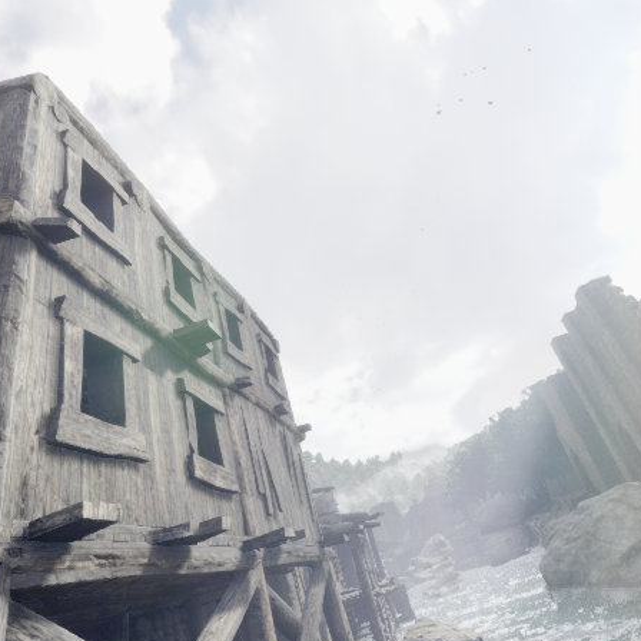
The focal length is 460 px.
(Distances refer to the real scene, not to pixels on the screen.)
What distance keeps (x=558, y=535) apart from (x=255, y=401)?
17.9 metres

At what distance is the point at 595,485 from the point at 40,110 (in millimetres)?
45834

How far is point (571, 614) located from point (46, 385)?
2092 cm

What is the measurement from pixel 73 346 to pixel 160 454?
5.68 feet

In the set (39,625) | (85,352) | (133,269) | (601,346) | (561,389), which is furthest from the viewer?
(561,389)

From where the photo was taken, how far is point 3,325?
13.3 feet

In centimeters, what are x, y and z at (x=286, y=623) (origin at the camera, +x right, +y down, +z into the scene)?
(-47, 488, 821)

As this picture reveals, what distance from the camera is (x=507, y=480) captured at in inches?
2581

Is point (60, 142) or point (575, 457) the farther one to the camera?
point (575, 457)

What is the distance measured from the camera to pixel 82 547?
3995 mm

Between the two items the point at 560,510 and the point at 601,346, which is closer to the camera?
the point at 601,346

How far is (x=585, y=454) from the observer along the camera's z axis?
126 ft

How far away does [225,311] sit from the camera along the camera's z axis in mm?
10414

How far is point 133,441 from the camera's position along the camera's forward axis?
5210 millimetres

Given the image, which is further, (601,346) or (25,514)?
(601,346)

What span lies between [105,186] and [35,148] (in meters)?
1.51

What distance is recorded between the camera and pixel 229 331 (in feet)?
35.3

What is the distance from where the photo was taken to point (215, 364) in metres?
8.71

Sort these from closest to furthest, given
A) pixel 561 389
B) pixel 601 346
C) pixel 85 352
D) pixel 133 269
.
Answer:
pixel 85 352 → pixel 133 269 → pixel 601 346 → pixel 561 389

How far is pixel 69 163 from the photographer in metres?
5.99

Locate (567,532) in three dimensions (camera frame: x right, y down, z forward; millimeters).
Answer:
(10863, 9159, 19928)

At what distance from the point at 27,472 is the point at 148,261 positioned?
4.16m

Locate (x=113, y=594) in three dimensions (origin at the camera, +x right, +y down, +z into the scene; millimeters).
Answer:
(-2240, 2996, 5792)
